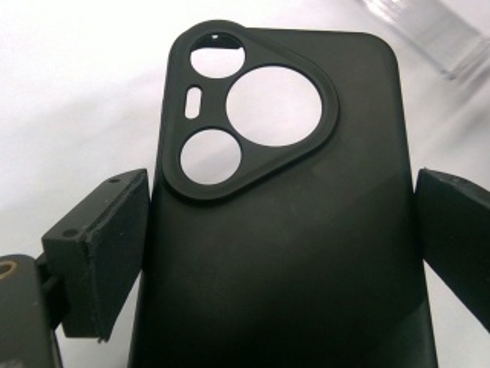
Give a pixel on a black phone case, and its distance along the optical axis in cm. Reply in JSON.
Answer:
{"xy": [282, 215], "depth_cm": 8.8}

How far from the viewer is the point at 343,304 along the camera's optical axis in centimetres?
8.3

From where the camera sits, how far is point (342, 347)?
0.080 meters

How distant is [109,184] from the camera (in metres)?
0.083

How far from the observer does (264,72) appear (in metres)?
0.222

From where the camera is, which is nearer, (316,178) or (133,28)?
(316,178)

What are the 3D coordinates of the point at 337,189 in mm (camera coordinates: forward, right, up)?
(90, 25, -1)

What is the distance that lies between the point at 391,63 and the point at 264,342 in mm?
88

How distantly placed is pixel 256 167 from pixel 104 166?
104mm

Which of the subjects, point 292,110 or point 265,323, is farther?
point 292,110

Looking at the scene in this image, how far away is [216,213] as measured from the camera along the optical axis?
0.089 meters

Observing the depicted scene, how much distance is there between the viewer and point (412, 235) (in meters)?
0.088

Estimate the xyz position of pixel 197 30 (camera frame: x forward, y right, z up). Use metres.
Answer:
(0.103, -0.015, 0.048)

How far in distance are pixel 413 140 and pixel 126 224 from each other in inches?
8.48

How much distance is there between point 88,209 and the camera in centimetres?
7.1

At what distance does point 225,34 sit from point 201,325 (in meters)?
0.084

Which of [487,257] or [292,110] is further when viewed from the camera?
[292,110]

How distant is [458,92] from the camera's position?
0.268m
